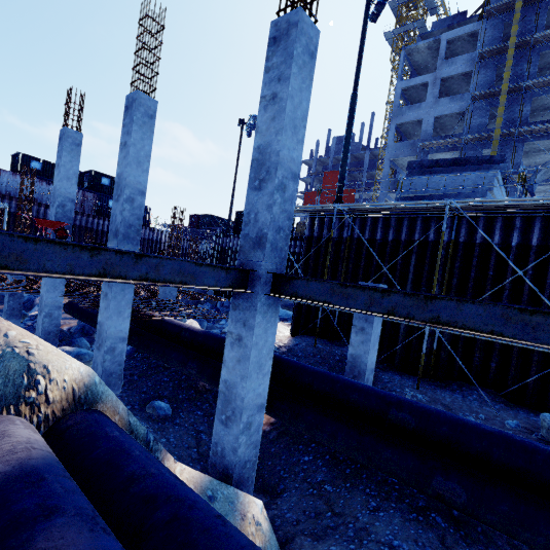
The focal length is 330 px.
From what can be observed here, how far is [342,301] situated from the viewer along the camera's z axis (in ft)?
15.3

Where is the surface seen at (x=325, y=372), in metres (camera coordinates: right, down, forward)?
(1.10, 2.19, 7.30)

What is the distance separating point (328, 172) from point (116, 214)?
65.7 meters

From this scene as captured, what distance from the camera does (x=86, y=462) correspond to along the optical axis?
331 centimetres

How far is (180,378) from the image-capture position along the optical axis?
435 inches

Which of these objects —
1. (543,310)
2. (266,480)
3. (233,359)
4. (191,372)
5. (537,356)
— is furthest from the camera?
(537,356)

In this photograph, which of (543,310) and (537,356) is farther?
(537,356)

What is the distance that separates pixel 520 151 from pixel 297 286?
36052 millimetres

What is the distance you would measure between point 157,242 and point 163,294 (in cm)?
2280

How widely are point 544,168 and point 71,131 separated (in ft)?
52.6

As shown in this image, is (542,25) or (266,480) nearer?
(266,480)

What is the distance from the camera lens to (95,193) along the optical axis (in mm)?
32969

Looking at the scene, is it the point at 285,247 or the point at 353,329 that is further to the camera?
the point at 353,329

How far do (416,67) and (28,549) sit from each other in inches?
2037

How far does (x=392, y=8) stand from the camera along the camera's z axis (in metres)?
52.5

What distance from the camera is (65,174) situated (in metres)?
11.6

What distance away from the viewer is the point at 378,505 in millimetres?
5793

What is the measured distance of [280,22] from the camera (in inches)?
218

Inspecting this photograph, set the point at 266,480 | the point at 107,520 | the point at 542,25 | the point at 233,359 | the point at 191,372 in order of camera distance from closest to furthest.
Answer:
the point at 107,520 → the point at 233,359 → the point at 266,480 → the point at 191,372 → the point at 542,25

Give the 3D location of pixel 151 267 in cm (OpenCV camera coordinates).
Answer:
(-154, -8, 402)

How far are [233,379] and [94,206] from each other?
31.6m

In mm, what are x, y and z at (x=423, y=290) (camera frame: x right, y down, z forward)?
(5546, 617, 12728)

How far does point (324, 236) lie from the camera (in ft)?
51.0
